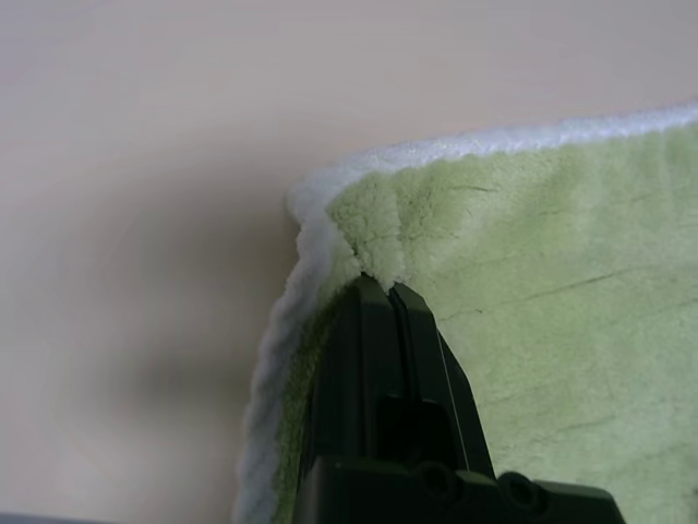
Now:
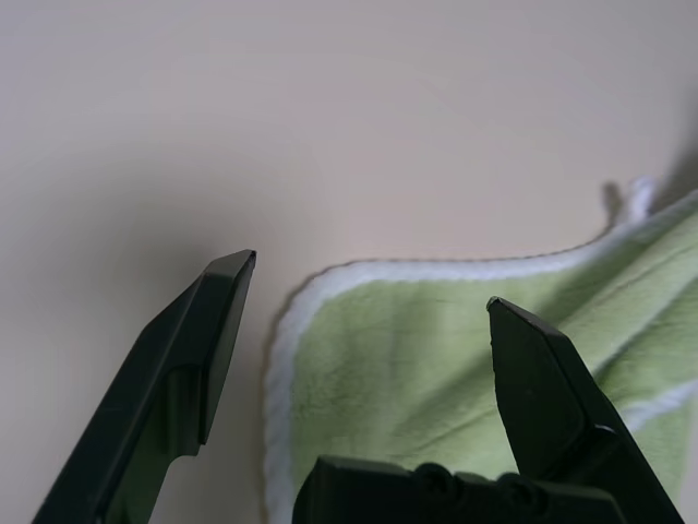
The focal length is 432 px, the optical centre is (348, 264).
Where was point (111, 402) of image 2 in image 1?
on the gripper
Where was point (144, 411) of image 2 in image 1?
on the gripper
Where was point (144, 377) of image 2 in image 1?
on the gripper
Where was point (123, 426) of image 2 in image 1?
on the gripper
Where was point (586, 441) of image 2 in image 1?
on the gripper
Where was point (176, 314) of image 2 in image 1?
on the gripper
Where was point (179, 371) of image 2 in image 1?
on the gripper
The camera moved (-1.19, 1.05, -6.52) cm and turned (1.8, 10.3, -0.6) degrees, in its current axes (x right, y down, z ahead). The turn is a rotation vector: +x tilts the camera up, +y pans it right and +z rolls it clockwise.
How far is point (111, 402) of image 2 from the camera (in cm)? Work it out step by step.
Match in image 1: it moves with the camera, so can't triangulate
Depth by eye ≈ 6.8 cm
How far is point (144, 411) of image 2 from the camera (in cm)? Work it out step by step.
Match in image 1: it moves with the camera, so can't triangulate
Depth by eye ≈ 6.7 cm
